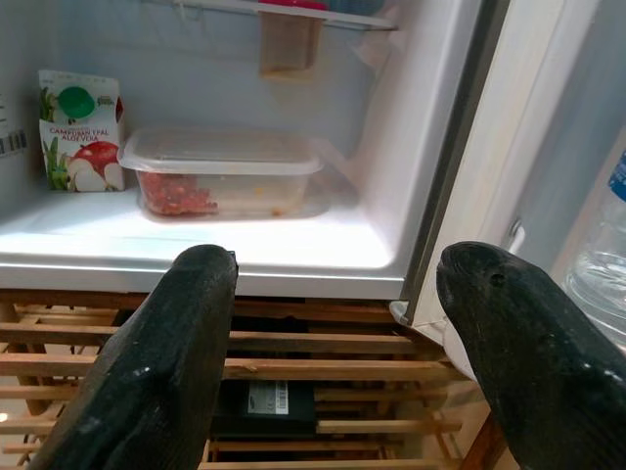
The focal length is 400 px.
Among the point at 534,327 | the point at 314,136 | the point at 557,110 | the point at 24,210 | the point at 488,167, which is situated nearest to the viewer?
the point at 534,327

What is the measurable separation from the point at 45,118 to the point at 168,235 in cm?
16.3

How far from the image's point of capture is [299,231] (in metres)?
0.387

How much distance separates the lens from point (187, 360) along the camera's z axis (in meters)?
0.061

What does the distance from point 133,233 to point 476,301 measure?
1.087 feet

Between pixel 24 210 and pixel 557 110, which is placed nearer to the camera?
pixel 557 110

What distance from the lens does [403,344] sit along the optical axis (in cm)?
32.7

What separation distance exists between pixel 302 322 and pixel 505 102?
0.788ft

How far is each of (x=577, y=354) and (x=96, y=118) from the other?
427 mm

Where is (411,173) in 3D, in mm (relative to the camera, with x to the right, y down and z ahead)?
(77, -46, 315)

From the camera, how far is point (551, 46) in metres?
0.165

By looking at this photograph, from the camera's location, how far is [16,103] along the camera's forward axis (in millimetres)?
356

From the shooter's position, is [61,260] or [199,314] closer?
[199,314]

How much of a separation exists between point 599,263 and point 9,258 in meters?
0.388

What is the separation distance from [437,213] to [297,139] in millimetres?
223

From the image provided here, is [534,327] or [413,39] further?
[413,39]

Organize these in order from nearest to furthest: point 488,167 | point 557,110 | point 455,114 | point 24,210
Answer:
point 557,110 < point 488,167 < point 455,114 < point 24,210

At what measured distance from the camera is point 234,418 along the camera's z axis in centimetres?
42.3

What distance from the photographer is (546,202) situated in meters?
0.177

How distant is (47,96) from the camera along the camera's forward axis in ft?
1.214

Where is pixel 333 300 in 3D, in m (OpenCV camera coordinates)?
(0.016, 0.062, 0.360)

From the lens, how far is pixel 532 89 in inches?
6.76

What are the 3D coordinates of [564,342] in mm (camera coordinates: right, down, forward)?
(39, 17, 61)
